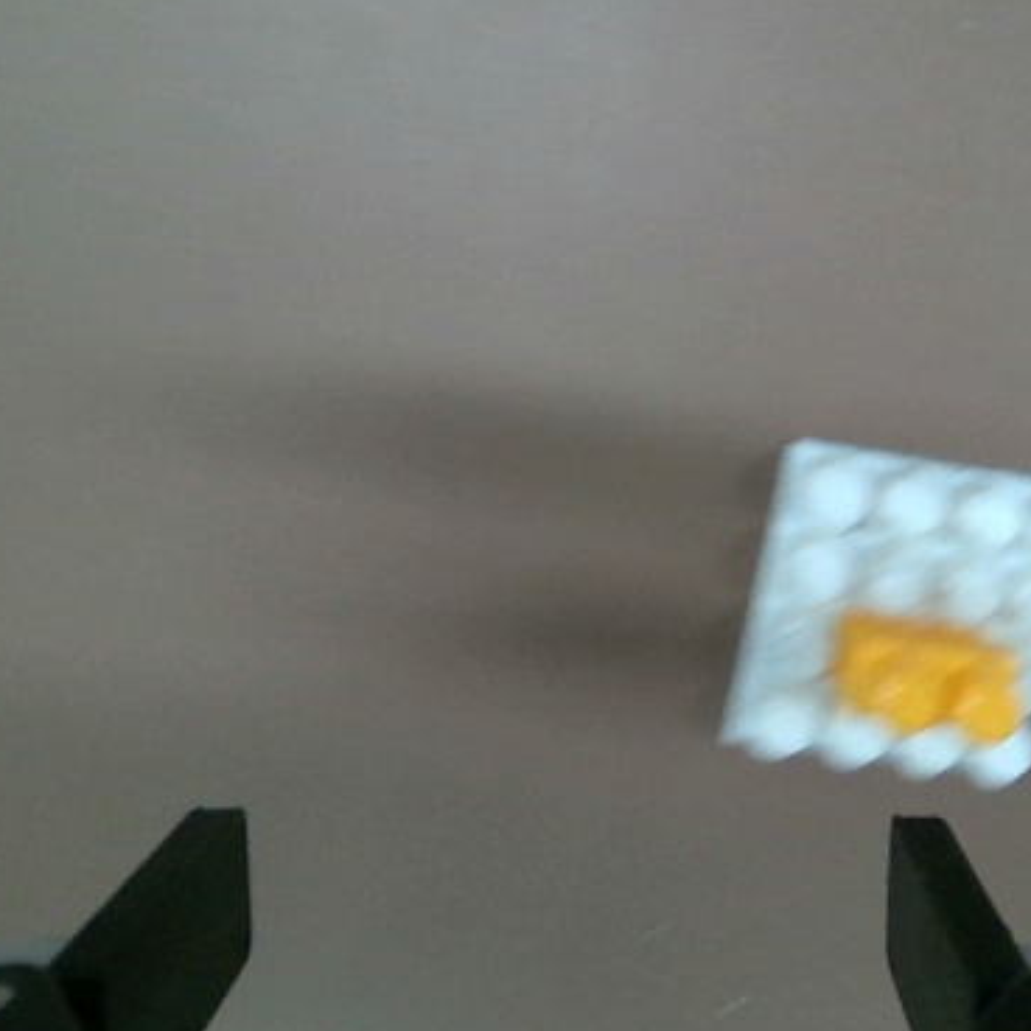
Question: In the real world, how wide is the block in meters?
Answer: 0.048 m

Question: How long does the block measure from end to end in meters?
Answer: 0.073 m

